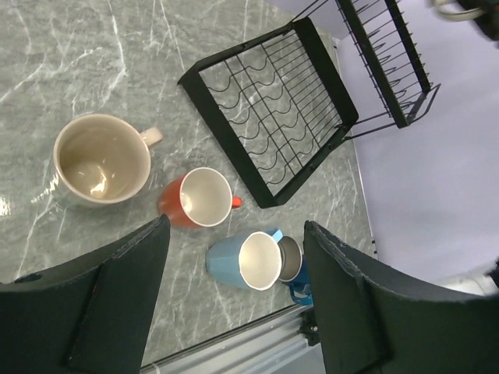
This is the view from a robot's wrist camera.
With the gripper as reference, the cream mug at (101, 160) sits to the left.
For the fingertips to be even with the cream mug at (101, 160), the arm must advance 21 centimetres.
